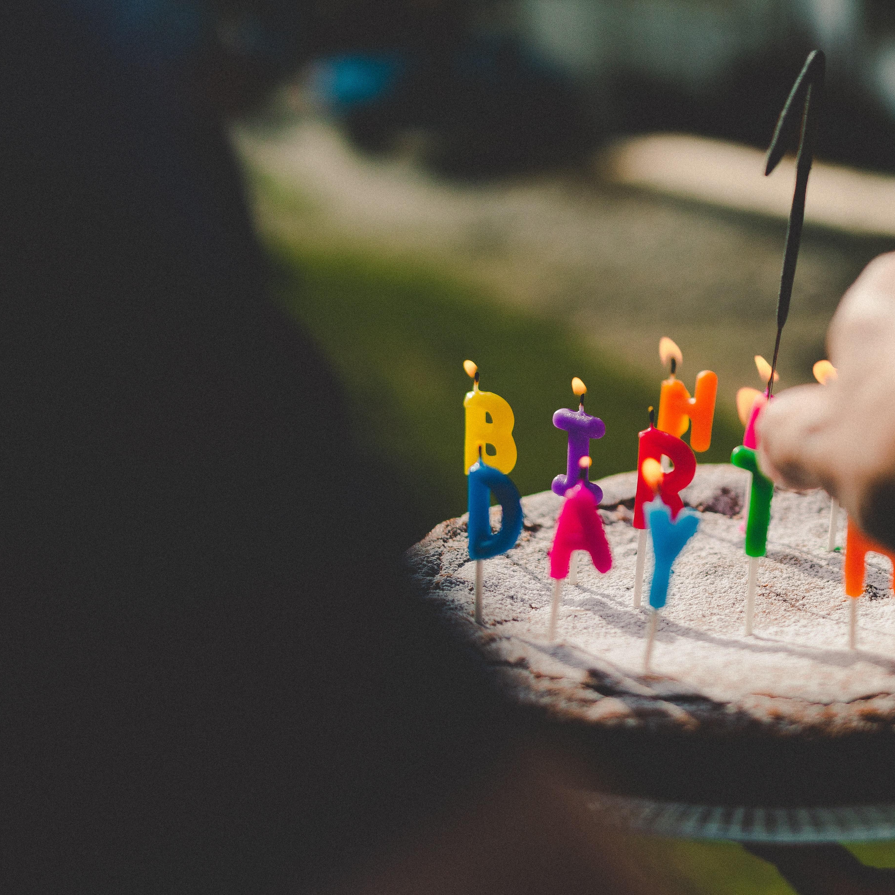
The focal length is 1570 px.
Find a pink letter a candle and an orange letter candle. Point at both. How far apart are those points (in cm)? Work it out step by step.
Pink letter a candle: at (576, 538), depth ≈ 56.5 cm
Orange letter candle: at (859, 573), depth ≈ 56.9 cm
Difference in the image plane ≈ 10.3 cm
Depth difference = 56.9 - 56.5 = 0.4 cm
Straight-line distance = sqrt(difference in the image plane^2 + depth difference^2) = sqrt(10.3^2 + 0.4^2) = 10.3 cm
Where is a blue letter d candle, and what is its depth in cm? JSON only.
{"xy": [480, 511], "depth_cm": 57.5}
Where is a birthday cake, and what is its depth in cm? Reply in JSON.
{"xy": [729, 675], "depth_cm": 54.5}
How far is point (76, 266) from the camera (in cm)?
54.2
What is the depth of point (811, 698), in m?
0.53
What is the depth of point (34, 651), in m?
0.54
